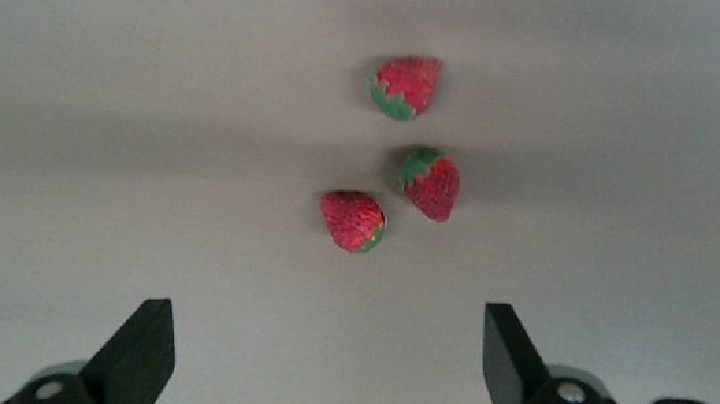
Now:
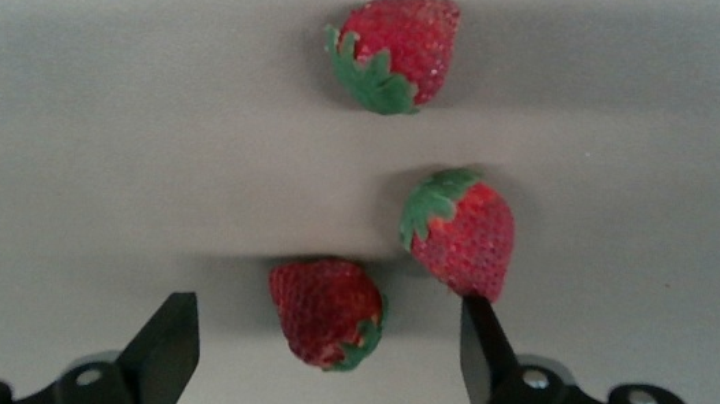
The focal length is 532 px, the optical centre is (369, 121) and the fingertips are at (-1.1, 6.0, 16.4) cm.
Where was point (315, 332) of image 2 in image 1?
[347, 233]
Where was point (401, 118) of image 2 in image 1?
[405, 122]
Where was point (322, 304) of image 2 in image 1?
[352, 218]
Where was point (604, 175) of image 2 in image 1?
[512, 155]
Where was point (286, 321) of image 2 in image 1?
[331, 225]
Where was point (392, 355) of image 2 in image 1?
[388, 243]
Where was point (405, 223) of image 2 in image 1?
[401, 176]
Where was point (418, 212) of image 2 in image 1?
[409, 171]
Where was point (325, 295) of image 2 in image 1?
[354, 214]
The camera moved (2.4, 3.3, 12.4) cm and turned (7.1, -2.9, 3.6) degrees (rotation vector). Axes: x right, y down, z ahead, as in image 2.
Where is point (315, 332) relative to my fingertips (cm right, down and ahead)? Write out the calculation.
Same point in image 1: (347, 233)
Lens distortion: small
Without the rotation = (347, 233) rotated by (-7.1, 2.9, -3.6) degrees = (383, 304)
Parallax in x = 383 - 315 = 68 px
Pixels from centre = 383 - 369 = 14 px
Depth = (focal length × move right - pixels from centre × move ahead) / parallax = (532 × 2.4 - 14 × 12.4) / 68 = (1276.8 - 173.6) / 68 = 1103.2 / 68 = 16.2 cm
Right of the camera = (x - centre x) × depth / focal length = (315 - 369) × 16.2 / 532 = -1.6 cm
Down from the camera = (y - centre y) × depth / focal length = (332 - 121) × 16.2 / 532 = 6.4 cm
Offset = (right, down, depth) - fingertips = (-1.6, 6.4, 16.2) - (-1.1, 6.0, 16.4) = (-0.5, 0.4, -0.2) cm
Between the fingers? yes
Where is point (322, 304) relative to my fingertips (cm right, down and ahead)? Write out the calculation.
Same point in image 1: (352, 218)
Lens distortion: small
Without the rotation = (352, 218) rotated by (-7.1, 2.9, -3.6) degrees = (387, 288)
Parallax in x = 387 - 322 = 65 px
Pixels from centre = 387 - 369 = 18 px
Depth = (focal length × move right - pixels from centre × move ahead) / parallax = (532 × 2.4 - 18 × 12.4) / 65 = (1276.8 - 223.2) / 65 = 1053.6 / 65 = 16.2 cm
Right of the camera = (x - centre x) × depth / focal length = (322 - 369) × 16.2 / 532 = -1.4 cm
Down from the camera = (y - centre y) × depth / focal length = (304 - 121) × 16.2 / 532 = 5.6 cm
Offset = (right, down, depth) - fingertips = (-1.4, 5.6, 16.2) - (-1.1, 6.0, 16.4) = (-0.3, -0.4, -0.2) cm
Between the fingers? yes
